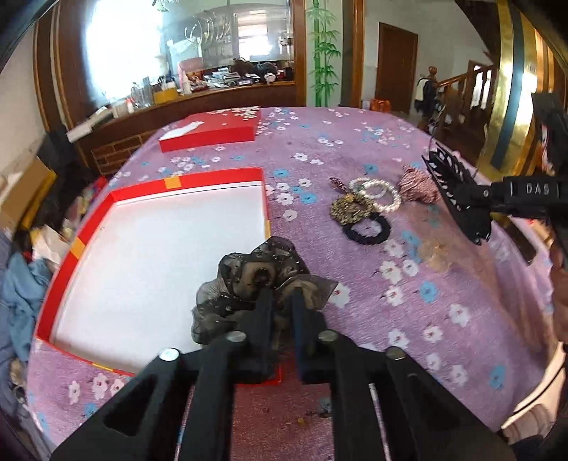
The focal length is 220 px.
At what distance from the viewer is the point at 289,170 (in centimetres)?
34.6

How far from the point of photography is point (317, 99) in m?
0.919

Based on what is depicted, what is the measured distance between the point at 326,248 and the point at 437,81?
3316mm

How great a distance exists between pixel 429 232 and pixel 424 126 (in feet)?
10.373

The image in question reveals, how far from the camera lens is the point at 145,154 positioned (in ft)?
1.488

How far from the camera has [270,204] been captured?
283 millimetres

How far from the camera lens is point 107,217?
0.266m

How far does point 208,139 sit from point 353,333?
472mm

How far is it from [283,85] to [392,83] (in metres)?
4.050

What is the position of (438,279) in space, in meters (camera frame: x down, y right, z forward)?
(0.045, 0.169, 0.188)

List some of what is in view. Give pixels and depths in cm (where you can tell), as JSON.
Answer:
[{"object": "dark brown gauzy scrunchie", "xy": [256, 280], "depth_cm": 12.8}, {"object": "clear trinket", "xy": [435, 252]}, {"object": "open red box", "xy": [209, 177], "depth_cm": 29.7}]

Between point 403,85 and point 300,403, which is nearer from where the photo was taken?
point 300,403

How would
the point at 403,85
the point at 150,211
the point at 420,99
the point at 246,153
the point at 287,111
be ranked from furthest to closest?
the point at 403,85 → the point at 420,99 → the point at 287,111 → the point at 246,153 → the point at 150,211

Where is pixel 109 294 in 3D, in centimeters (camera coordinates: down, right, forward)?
(6.2, -18.7, 17.6)

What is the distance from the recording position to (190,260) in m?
0.211

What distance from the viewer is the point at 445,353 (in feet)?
0.436

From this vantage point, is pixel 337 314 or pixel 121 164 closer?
pixel 337 314

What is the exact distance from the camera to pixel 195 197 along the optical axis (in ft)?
0.956
